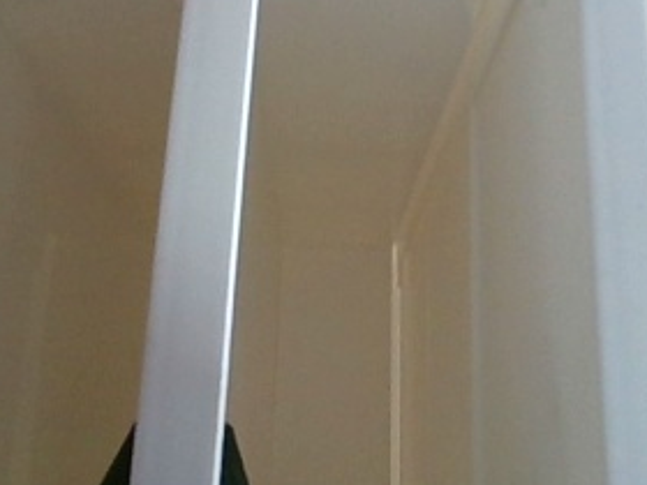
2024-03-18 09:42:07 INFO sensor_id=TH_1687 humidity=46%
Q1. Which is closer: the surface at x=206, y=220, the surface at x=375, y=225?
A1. The surface at x=206, y=220, I think.

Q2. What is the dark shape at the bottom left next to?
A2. The dark shape is partly hidden behind the pale grey upright strip, showing on both sides of it.

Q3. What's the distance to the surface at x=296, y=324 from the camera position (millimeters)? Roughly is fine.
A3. Close to 447 mm.

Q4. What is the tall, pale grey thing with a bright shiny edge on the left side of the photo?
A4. A smooth upright strip or post

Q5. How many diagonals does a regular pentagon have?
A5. A regular pentagon has five diagonals.

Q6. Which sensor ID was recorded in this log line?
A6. The sensor ID recorded is TH_1687.

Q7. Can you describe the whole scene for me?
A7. The view looks upward into a plain space with beige and tan surfaces and little detail. A pale grey upright strip with a bright edge stands on the left, and pale vertical surfaces run along the right. A bit of something dark shows at the bottom left.

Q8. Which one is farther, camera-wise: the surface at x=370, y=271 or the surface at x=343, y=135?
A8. the surface at x=370, y=271

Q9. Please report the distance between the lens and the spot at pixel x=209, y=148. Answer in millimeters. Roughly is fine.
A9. 148 mm from the camera.

